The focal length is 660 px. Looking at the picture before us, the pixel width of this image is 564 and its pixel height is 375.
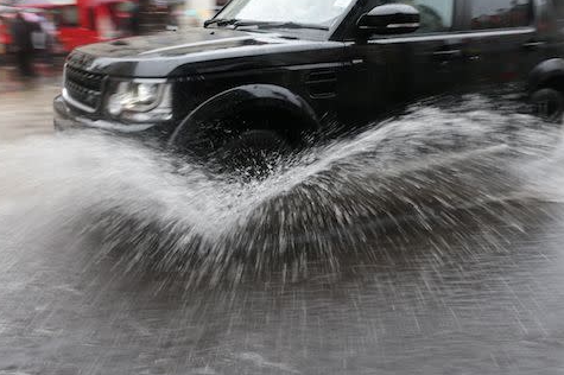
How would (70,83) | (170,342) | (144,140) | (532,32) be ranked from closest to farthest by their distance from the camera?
(170,342)
(144,140)
(70,83)
(532,32)

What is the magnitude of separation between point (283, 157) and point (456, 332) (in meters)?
1.59

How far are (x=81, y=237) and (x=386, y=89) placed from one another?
2290 mm

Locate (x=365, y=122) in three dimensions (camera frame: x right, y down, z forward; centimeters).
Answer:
(56, -43, 443)

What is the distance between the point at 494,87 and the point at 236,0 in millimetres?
2187

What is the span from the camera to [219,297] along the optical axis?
3423 millimetres

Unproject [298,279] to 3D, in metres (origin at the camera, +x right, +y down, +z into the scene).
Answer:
(0.09, 0.51, 3.68)

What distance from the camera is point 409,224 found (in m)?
4.68

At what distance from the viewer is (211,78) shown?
12.3ft

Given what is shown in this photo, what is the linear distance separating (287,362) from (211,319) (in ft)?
1.79

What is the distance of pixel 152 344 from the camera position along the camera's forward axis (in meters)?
2.92

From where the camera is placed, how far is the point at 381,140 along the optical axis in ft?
15.0

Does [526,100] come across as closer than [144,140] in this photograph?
No

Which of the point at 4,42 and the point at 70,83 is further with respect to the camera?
the point at 4,42

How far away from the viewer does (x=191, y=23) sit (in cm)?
3133

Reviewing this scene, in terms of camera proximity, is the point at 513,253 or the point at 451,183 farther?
the point at 451,183

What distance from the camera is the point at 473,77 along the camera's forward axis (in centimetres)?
509

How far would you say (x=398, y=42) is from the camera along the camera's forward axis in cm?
450

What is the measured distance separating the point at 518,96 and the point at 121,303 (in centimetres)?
383

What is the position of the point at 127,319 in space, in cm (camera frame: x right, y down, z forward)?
(-75, 64, 316)

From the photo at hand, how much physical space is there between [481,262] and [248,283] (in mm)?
1412

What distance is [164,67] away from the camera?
3.64 m

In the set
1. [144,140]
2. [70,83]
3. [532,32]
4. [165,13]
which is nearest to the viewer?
[144,140]
